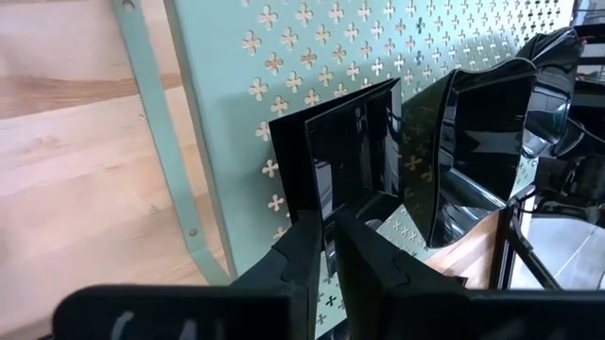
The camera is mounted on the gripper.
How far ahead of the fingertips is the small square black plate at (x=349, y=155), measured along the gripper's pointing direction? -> 1.2 inches along the approach axis.
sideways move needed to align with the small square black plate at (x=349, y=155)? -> 0.4 inches to the right, more or less.
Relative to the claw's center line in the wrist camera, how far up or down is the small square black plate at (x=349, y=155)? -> You need 0.7 inches up.
